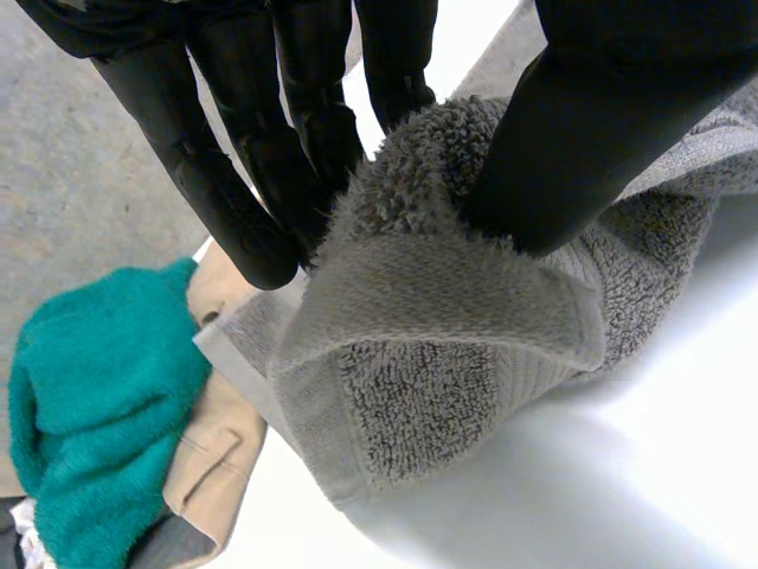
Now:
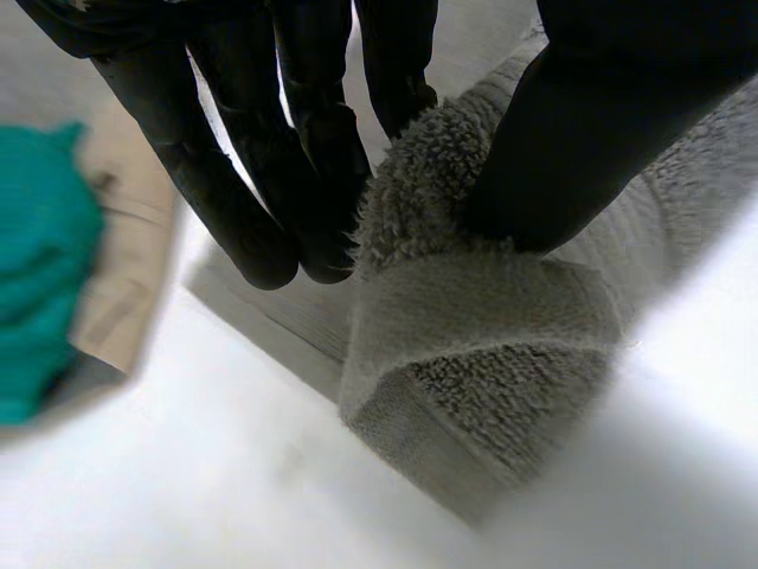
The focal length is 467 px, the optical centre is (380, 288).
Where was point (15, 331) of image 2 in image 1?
[110, 484]
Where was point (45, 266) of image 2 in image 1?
[146, 411]
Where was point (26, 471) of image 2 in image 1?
out of view
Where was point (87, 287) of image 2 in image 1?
[185, 436]
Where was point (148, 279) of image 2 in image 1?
[244, 426]
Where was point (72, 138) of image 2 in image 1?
[182, 277]
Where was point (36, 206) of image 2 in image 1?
[144, 349]
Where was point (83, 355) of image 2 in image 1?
[174, 512]
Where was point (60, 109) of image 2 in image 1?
[170, 245]
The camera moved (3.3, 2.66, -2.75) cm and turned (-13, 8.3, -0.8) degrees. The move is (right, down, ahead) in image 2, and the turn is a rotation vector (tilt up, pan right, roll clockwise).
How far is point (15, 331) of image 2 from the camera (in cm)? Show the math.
In image 1: (110, 484)
Lens distortion: small
Corrected for the turn = (110, 484) rotated by (13, -8.3, 0.8) degrees = (32, 377)
Parallax in y = 377 - 331 = 46 px
Pixels from centre = 377 - 288 = 89 px
Depth = (focal length * move down - pixels from centre * move ahead) / parallax = (467 * 2.66 - 89 * (-2.75)) / 46 = (1242.22 - (-244.75)) / 46 = 1486.97 / 46 = 32.3 cm
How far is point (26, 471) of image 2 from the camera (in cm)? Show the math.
In image 1: out of view, so can't triangulate
Estimated depth ~ 30.9 cm
